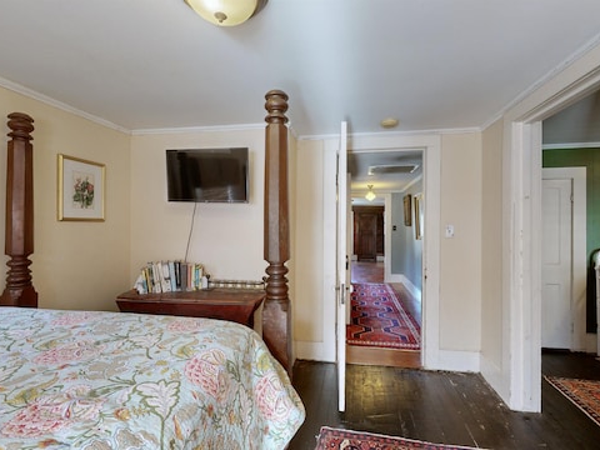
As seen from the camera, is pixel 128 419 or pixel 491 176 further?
pixel 491 176

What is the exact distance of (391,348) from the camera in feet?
10.0

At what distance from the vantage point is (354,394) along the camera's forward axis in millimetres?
2325

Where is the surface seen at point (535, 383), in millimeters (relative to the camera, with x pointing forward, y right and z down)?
(2078, 1609, 1078)

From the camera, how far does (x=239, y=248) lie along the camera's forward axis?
2.72 m

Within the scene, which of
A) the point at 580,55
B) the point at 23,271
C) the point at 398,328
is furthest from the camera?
the point at 398,328

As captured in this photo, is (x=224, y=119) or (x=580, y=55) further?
(x=224, y=119)

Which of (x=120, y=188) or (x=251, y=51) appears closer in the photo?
(x=251, y=51)

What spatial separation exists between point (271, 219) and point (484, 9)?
47.9 inches

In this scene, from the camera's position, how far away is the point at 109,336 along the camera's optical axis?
1.19 metres

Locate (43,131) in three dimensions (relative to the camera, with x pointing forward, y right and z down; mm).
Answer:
(2100, -1729, -627)

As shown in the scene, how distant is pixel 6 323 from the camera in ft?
4.32

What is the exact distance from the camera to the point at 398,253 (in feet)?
22.4

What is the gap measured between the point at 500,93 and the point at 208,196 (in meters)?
2.19

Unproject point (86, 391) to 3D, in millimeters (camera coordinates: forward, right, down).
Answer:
(810, -554, 435)

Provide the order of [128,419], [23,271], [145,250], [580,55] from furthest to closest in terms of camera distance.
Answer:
[145,250] > [23,271] > [580,55] > [128,419]

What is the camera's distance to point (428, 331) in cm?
274

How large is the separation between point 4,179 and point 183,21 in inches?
59.5

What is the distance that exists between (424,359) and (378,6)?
2.70 m

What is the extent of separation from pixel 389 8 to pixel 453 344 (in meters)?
2.62

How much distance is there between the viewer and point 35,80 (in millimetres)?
1853

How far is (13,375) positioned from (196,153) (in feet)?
6.14

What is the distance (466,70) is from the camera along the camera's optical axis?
66.5 inches
